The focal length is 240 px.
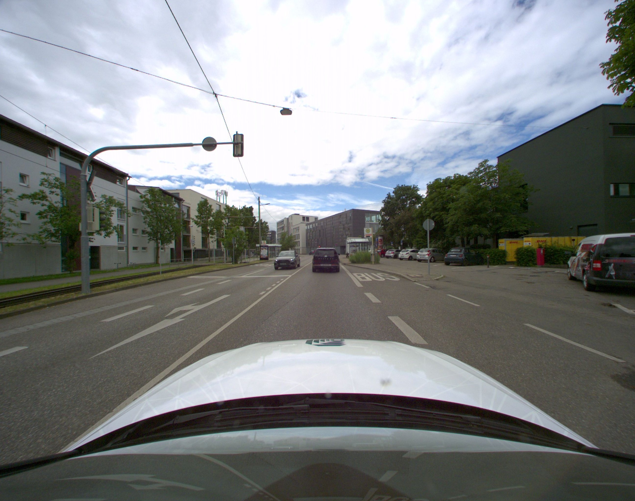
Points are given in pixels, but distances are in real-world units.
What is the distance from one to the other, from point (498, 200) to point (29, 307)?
3184cm

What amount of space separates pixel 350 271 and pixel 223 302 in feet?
35.7

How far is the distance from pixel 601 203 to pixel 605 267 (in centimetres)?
1704

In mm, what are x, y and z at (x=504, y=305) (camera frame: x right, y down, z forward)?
(4644, 1413, 6040)

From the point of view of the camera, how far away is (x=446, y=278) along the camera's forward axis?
11.5 meters

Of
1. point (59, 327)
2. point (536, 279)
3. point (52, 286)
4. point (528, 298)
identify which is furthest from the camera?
point (52, 286)

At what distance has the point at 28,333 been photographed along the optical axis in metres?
4.81

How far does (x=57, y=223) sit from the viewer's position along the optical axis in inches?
684

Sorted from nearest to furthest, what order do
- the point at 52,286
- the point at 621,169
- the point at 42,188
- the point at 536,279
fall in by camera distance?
the point at 536,279
the point at 52,286
the point at 621,169
the point at 42,188

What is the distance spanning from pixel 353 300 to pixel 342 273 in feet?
26.1

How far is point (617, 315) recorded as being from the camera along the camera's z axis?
195 inches

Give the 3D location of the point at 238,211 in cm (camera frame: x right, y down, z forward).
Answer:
(-1594, -710, 4524)

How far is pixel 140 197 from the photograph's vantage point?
30.7 metres

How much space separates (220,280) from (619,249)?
53.1ft

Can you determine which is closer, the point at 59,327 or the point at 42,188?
the point at 59,327

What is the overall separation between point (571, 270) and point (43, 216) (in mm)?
31432

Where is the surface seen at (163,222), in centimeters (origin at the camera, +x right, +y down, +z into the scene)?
(-2046, -332, 3059)

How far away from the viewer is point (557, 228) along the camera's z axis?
68.5ft

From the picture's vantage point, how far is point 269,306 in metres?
6.36

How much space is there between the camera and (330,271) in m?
16.9

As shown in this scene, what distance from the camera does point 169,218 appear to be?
3123cm

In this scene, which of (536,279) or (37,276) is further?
(37,276)
